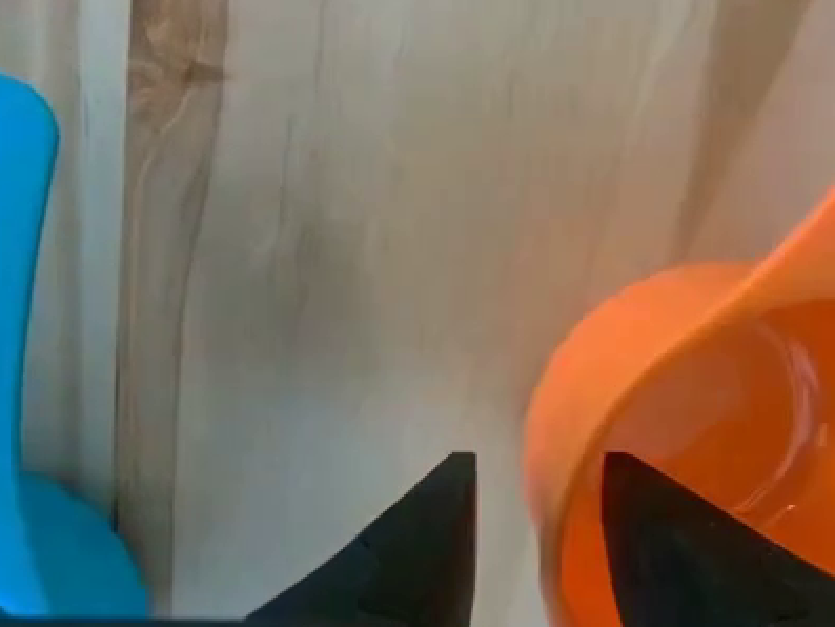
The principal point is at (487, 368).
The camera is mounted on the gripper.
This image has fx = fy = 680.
Operator: camera frame (x right, y down, z forward): where is the orange measuring cup relative to the fingertip point, in cm?
Robot: (5.6, -1.2, 2.6)
